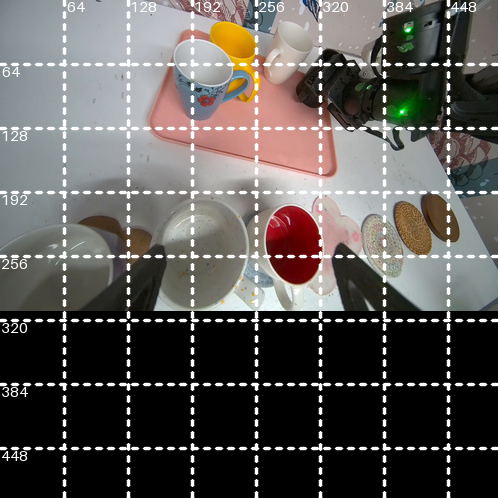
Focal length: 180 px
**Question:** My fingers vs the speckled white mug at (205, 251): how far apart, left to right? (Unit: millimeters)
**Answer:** left 55

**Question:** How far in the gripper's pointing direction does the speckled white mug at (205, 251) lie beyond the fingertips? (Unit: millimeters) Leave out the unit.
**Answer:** 94

